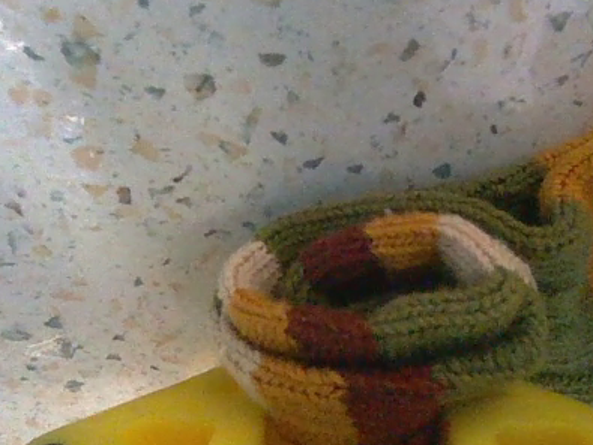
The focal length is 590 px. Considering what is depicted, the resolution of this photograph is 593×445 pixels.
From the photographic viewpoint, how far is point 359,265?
0.070m

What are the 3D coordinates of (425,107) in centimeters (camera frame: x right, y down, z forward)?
(1.7, -1.5, 7.7)

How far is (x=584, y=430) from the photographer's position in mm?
67

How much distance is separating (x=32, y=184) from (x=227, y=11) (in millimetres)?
35

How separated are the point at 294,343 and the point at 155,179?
31mm

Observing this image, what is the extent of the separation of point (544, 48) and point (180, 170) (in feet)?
0.166

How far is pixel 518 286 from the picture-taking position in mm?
63

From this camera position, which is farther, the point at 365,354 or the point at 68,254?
the point at 68,254

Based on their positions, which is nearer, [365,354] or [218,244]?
[365,354]

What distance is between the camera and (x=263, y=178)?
0.267 ft

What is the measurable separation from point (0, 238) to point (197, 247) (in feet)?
0.086

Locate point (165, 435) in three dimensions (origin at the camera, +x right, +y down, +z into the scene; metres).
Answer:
(-0.016, 0.026, 0.075)

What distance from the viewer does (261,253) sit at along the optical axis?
0.075m

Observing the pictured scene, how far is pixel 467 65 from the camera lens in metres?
0.073

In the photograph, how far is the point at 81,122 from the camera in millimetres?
74

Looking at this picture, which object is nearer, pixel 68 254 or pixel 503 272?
pixel 503 272

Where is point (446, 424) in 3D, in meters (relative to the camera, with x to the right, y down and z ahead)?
(0.018, 0.024, 0.070)

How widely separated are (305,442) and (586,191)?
4.9 centimetres

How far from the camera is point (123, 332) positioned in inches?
3.85

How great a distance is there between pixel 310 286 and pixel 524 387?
32mm

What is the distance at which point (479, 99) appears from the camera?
7.7 cm
